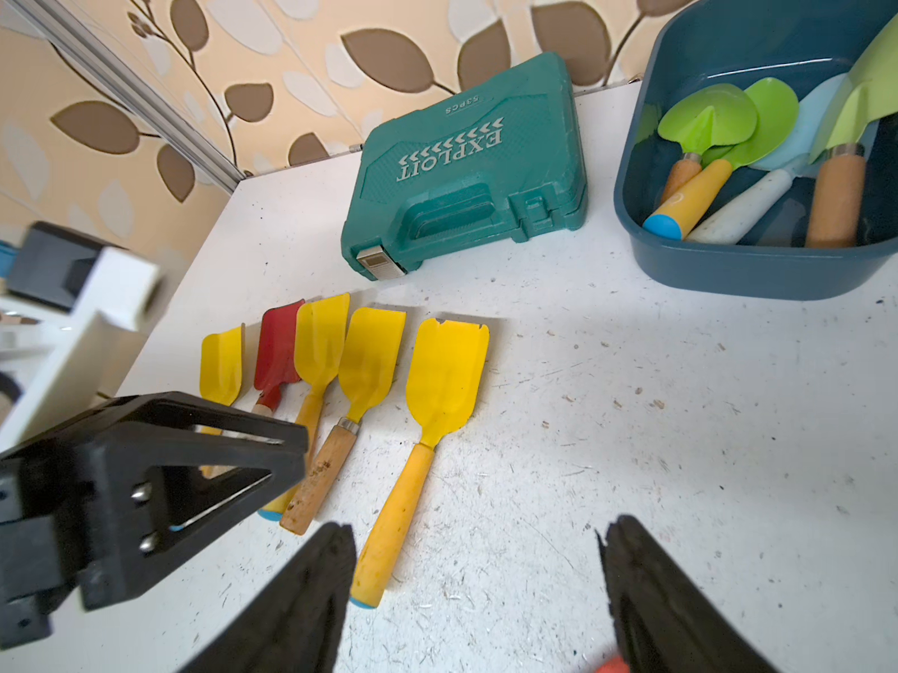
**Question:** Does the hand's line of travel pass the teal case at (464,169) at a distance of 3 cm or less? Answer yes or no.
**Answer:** no

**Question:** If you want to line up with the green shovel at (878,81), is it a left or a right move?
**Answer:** right

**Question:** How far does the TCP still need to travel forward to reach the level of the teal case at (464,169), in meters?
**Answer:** approximately 0.315 m

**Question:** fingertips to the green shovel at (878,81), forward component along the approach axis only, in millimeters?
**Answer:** approximately 206 mm

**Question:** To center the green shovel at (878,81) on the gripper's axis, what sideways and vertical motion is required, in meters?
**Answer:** 0.245 m to the right, 0.111 m up

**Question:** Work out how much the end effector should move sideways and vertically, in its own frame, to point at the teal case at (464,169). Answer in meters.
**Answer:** 0.008 m to the left, 0.055 m up

